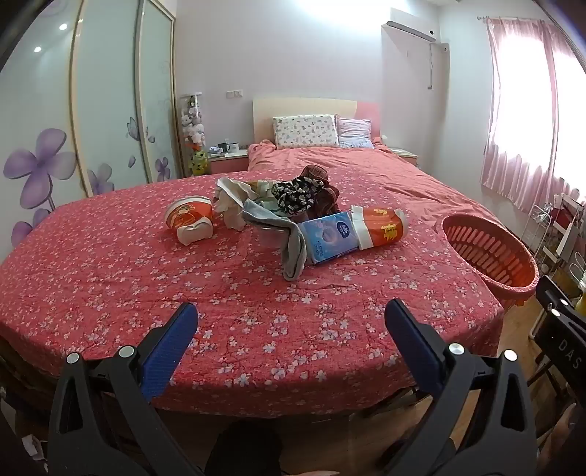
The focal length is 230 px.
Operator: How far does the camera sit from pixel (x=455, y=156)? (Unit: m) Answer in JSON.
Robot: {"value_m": 2.34}
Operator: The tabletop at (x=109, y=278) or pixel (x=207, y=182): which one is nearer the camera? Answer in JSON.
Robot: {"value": "tabletop at (x=109, y=278)"}
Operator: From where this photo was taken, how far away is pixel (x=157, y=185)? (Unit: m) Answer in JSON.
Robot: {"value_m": 0.56}
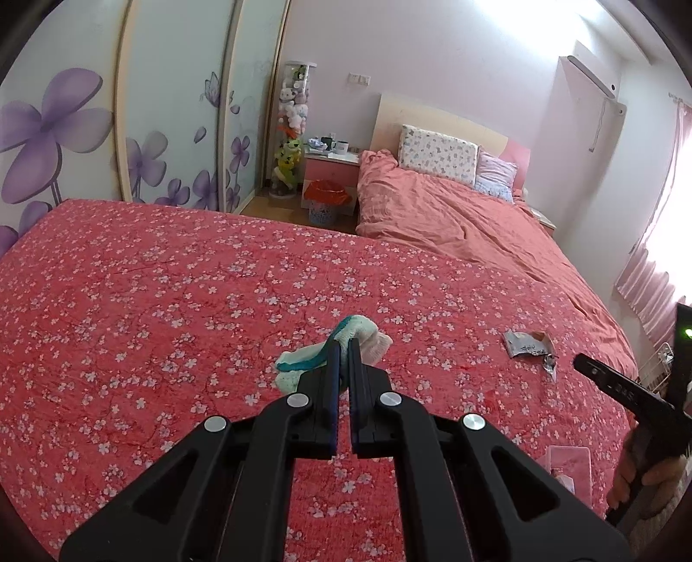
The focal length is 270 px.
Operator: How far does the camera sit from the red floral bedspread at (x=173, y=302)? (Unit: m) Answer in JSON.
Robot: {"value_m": 0.24}
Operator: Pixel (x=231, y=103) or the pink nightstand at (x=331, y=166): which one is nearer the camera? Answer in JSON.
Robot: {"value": "pixel (x=231, y=103)"}
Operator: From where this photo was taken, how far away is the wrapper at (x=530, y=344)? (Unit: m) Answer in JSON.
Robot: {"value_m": 0.27}
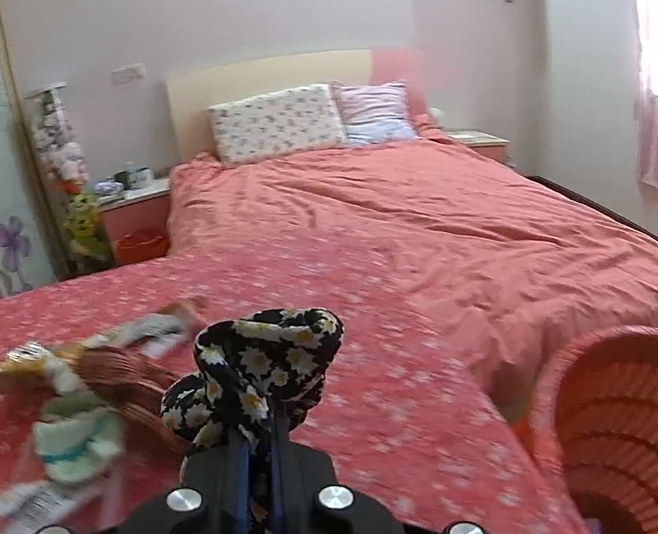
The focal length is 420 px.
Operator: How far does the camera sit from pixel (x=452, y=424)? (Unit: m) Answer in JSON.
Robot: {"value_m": 0.25}
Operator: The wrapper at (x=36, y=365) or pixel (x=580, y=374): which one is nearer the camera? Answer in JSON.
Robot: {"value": "wrapper at (x=36, y=365)"}
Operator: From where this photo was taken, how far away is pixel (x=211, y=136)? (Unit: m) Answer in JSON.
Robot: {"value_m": 2.20}
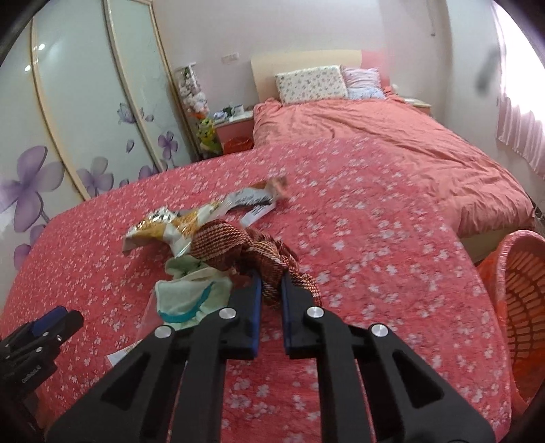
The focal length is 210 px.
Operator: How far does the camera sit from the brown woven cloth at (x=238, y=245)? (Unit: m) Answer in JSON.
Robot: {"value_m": 0.13}
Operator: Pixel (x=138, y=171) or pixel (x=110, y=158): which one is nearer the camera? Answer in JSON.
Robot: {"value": "pixel (x=110, y=158)"}
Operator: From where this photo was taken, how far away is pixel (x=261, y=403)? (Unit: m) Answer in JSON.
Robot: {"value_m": 0.11}
